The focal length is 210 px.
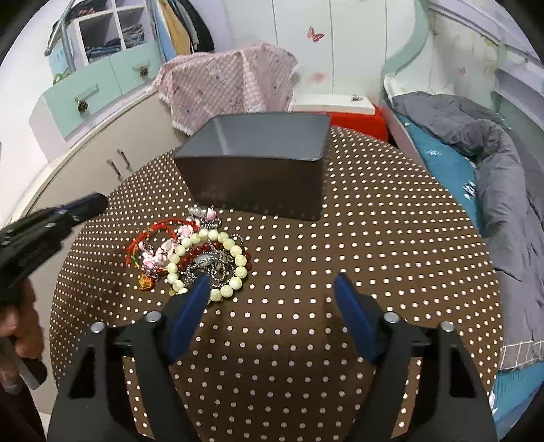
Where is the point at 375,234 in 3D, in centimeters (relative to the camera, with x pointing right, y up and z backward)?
(9.5, -1.1, -17.4)

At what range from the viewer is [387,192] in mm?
204

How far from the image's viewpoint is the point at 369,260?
0.520 feet

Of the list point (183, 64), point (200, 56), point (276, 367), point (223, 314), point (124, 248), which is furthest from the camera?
point (200, 56)

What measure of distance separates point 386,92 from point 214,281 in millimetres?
1568

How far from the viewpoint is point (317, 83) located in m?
1.298

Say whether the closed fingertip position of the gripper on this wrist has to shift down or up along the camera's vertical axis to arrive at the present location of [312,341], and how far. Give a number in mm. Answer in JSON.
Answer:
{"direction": "down", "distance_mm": 45}

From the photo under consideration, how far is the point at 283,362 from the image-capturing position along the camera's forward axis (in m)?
0.119

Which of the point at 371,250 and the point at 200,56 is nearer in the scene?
the point at 371,250

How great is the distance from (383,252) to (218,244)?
14.3cm

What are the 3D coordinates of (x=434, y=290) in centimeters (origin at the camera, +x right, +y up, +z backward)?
(13.5, -5.7, -12.9)

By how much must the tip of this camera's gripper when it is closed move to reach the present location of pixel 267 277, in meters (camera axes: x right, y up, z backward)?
(-0.004, -0.007, -0.035)

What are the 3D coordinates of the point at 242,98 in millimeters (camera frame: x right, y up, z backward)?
(-128, 561, -829)

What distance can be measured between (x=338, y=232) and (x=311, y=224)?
26mm

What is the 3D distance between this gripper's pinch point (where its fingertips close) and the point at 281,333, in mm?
42

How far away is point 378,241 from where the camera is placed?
6.69 inches

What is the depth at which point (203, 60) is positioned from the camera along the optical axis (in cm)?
72.2

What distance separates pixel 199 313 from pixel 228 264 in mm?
76

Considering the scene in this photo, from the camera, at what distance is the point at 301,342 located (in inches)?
4.99

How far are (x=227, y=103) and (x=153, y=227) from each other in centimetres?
86.5

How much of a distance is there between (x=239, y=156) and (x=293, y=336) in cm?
14.0

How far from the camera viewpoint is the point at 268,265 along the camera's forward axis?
0.171 metres

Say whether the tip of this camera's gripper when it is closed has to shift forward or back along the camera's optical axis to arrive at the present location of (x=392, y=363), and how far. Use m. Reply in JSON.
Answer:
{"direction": "back", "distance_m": 0.083}

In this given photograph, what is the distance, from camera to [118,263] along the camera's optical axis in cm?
19.1

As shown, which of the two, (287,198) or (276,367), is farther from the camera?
(287,198)

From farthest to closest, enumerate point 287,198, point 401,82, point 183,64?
point 401,82 > point 183,64 > point 287,198

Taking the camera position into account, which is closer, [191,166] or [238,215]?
[191,166]
